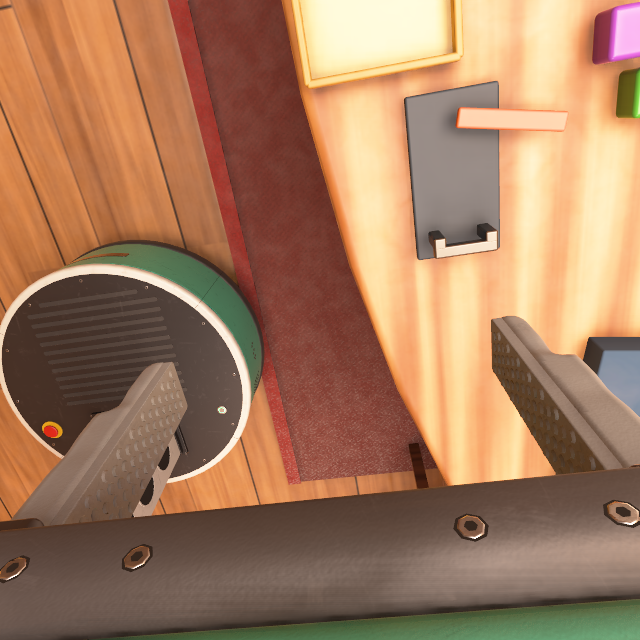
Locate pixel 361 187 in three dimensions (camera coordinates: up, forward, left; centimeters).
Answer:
(11.1, 38.5, -3.5)

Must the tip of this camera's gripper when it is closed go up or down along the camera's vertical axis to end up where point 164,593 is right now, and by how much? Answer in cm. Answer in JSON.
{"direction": "down", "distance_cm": 2.2}

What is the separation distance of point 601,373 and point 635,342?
43 mm

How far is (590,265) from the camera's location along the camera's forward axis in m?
0.404

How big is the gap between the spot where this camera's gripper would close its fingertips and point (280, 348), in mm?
1108

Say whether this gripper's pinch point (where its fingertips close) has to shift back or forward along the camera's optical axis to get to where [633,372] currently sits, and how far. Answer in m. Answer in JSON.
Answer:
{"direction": "forward", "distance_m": 0.250}

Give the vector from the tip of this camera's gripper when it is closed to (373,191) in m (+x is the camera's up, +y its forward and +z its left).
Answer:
(0.123, 0.222, -0.041)

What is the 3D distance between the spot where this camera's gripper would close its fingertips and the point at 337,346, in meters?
1.093

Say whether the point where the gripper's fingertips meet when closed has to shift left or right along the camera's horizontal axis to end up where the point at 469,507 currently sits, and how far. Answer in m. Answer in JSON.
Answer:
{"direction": "right", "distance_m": 0.019}

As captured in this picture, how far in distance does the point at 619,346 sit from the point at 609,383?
0.035m

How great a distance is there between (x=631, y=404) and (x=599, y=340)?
2.65 inches

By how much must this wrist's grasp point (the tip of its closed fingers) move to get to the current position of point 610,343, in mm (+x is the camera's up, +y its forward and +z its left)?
(-5, 255, -260)

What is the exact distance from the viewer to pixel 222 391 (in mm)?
1033

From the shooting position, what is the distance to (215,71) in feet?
3.259

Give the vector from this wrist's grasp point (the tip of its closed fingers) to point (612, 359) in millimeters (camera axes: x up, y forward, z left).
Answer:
(-19, 245, -256)

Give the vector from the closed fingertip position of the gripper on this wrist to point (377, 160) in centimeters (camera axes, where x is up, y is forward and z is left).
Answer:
(14.6, 21.2, -4.3)

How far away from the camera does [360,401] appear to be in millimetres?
1324

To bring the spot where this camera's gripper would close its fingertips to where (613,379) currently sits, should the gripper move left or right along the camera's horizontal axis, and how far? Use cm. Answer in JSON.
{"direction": "right", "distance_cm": 26.2}

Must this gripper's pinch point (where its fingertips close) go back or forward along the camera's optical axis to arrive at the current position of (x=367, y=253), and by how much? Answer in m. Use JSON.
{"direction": "forward", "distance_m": 0.244}

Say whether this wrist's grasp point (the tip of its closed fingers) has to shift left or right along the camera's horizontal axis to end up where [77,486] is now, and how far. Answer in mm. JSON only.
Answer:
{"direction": "left", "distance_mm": 62}
